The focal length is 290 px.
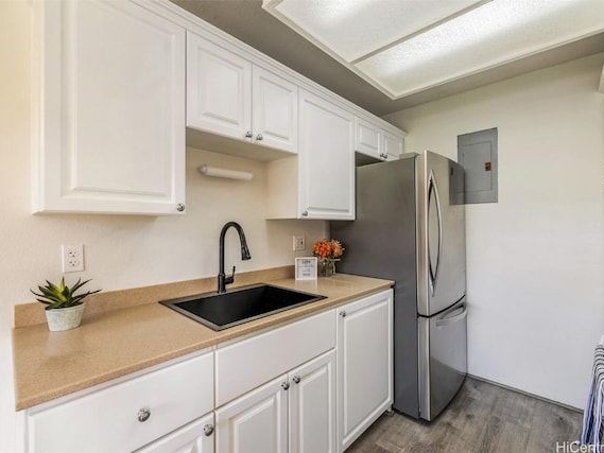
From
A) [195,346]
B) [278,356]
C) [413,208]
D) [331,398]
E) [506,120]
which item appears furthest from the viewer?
[506,120]

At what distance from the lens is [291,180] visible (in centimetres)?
183

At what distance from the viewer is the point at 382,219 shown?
2016 millimetres

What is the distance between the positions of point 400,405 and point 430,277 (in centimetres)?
90

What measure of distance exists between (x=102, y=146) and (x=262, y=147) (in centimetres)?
78

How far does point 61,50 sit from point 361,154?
1.82 meters

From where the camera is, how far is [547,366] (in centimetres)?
206

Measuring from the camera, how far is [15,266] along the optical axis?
1095 mm

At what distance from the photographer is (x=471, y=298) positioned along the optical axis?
2.38m

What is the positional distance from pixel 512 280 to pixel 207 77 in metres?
2.49

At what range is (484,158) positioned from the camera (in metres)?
2.32

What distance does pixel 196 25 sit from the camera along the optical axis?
1.28 m

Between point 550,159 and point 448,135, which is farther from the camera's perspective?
point 448,135

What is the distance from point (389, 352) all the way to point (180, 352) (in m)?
1.47

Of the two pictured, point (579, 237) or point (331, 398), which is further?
point (579, 237)

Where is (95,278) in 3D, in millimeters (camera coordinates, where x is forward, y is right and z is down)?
(1277, -918, 231)

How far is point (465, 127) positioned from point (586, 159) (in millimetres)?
822

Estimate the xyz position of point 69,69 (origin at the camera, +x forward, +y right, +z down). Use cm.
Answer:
(100, -81, -55)

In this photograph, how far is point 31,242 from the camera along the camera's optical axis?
1.13 metres

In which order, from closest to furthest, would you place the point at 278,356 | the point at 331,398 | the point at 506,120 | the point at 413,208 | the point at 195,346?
the point at 195,346 → the point at 278,356 → the point at 331,398 → the point at 413,208 → the point at 506,120

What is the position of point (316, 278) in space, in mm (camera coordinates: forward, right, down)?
(2095, 110, 380)

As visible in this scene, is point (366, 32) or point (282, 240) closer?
point (366, 32)

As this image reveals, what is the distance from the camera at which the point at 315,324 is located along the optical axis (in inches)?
54.4
